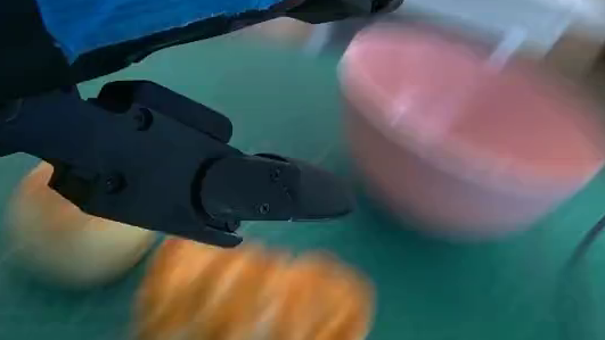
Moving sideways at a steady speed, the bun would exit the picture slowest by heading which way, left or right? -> Right.
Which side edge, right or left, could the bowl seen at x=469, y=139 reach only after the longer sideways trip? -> Left.
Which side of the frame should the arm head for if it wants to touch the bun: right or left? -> Left.
